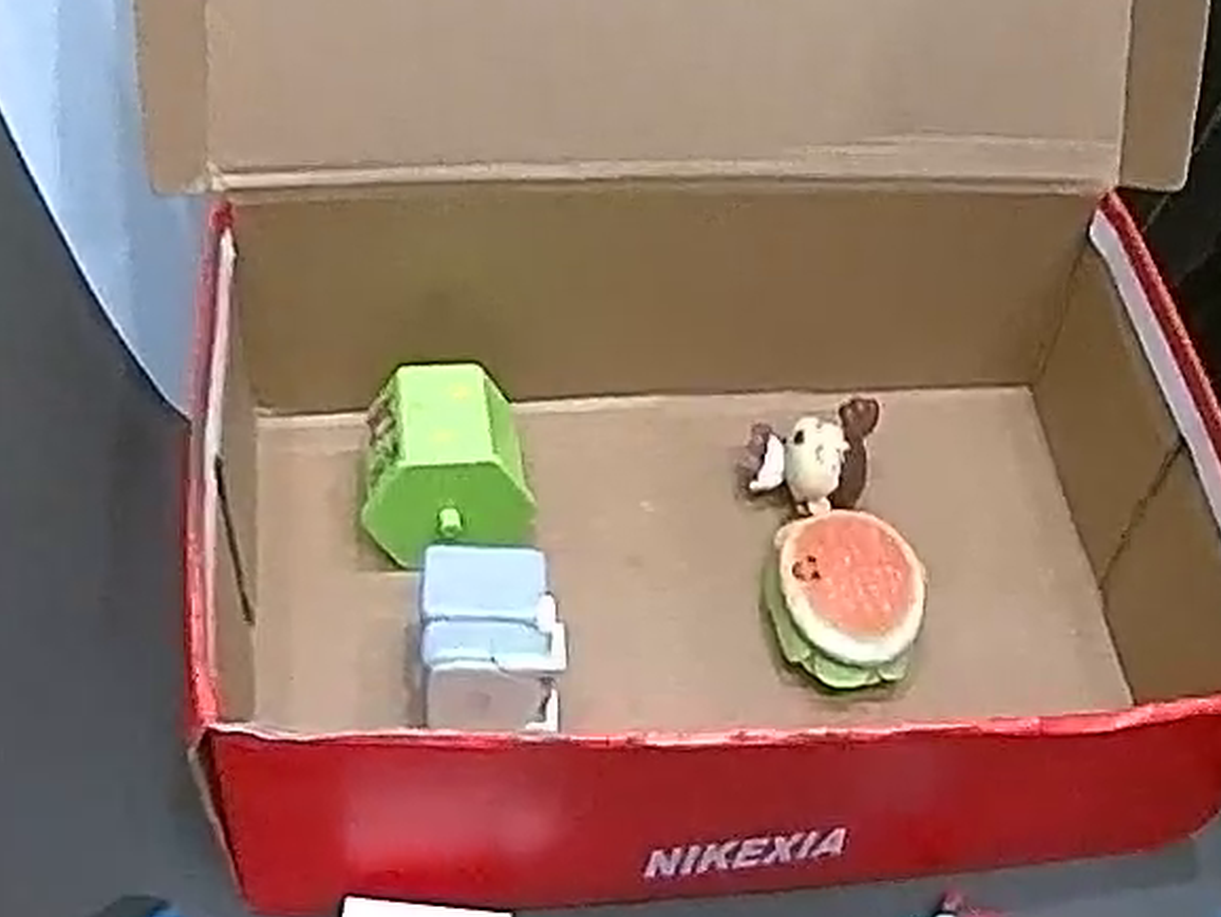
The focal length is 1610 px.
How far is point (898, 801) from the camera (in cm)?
44.3
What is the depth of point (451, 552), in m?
0.495
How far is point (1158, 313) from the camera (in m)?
0.522
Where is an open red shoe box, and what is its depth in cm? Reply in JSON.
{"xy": [727, 810], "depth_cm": 43.1}
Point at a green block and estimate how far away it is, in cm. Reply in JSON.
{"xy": [446, 455], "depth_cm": 51.3}
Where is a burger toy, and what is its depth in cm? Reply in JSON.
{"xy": [843, 599], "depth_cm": 52.1}
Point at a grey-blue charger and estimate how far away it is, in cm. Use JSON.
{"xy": [489, 641], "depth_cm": 47.9}
